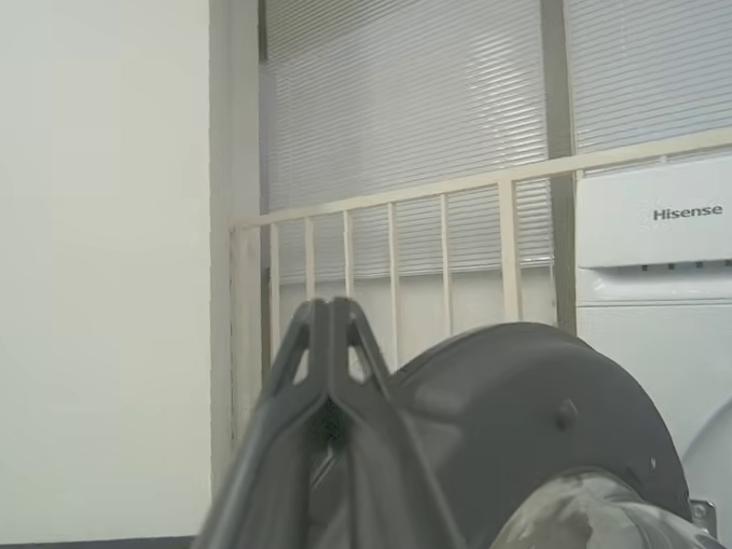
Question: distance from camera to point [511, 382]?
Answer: 26.2 centimetres

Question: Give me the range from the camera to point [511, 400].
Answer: 26.2 centimetres

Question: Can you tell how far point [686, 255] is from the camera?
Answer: 48.9 centimetres

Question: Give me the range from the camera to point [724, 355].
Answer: 46.8 centimetres

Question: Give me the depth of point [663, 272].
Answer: 50.0 centimetres

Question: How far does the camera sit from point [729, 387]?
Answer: 46.7 centimetres

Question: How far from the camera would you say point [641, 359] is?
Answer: 50.5 centimetres

